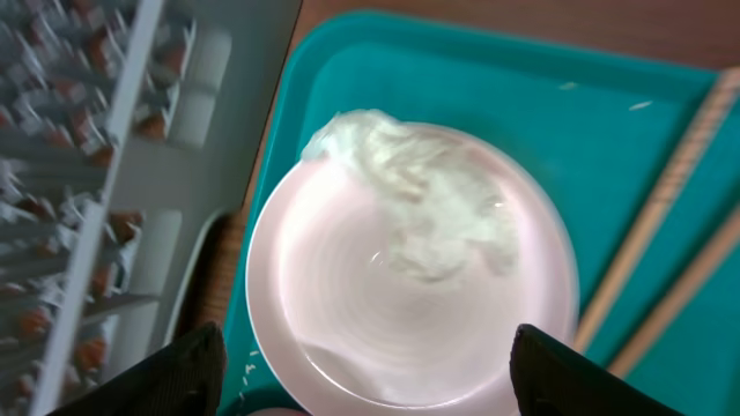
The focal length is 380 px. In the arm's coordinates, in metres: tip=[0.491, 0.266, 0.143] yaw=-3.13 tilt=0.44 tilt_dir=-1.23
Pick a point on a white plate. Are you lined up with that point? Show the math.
White plate: at (384, 346)
Spot straight below the gripper: (401, 259)
Offset right in the image ~ -0.010 m
Offset up in the image ~ -0.055 m
Image right, in the arm's axes = (cos(yaw), sin(yaw)) = (cos(-3.13), sin(-3.13)) = (-1.000, -0.012)
Image up, in the arm's axes = (-sin(yaw), cos(yaw)) = (0.012, -1.000)
Move = offset right * image right + offset up * image up = -0.010 * (-1.000, -0.012) + (-0.055) * (0.012, -1.000) = (0.009, 0.055) m
Target = tip + move = (0.491, 0.266) + (0.009, 0.055) = (0.500, 0.321) m
Length of the move = sqrt(0.009**2 + 0.055**2) = 0.056 m
Lined up (within 0.02 m)? 0.056 >= 0.02, so no
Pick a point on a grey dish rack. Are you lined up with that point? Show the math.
Grey dish rack: at (140, 76)
Spot straight below the gripper: (401, 259)
Offset right in the image ~ -0.104 m
Offset up in the image ~ 0.087 m
Image right, in the arm's axes = (cos(yaw), sin(yaw)) = (cos(-3.13), sin(-3.13)) = (-1.000, -0.012)
Image up, in the arm's axes = (-sin(yaw), cos(yaw)) = (0.012, -1.000)
Move = offset right * image right + offset up * image up = -0.104 * (-1.000, -0.012) + 0.087 * (0.012, -1.000) = (0.105, -0.086) m
Target = tip + move = (0.491, 0.266) + (0.105, -0.086) = (0.596, 0.180) m
Length of the move = sqrt(0.105**2 + (-0.086)**2) = 0.136 m
Lined up (within 0.02 m)? 0.136 >= 0.02, so no
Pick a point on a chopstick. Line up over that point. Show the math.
Chopstick: at (710, 116)
Spot straight below the gripper: (401, 259)
Offset right in the image ~ 0.160 m
Offset up in the image ~ 0.080 m
Image right, in the arm's axes = (cos(yaw), sin(yaw)) = (cos(-3.13), sin(-3.13)) = (-1.000, -0.012)
Image up, in the arm's axes = (-sin(yaw), cos(yaw)) = (0.012, -1.000)
Move = offset right * image right + offset up * image up = 0.160 * (-1.000, -0.012) + 0.080 * (0.012, -1.000) = (-0.159, -0.082) m
Target = tip + move = (0.491, 0.266) + (-0.159, -0.082) = (0.332, 0.184) m
Length of the move = sqrt((-0.159)**2 + (-0.082)**2) = 0.179 m
Lined up already (within 0.02 m)? 0.179 >= 0.02, so no
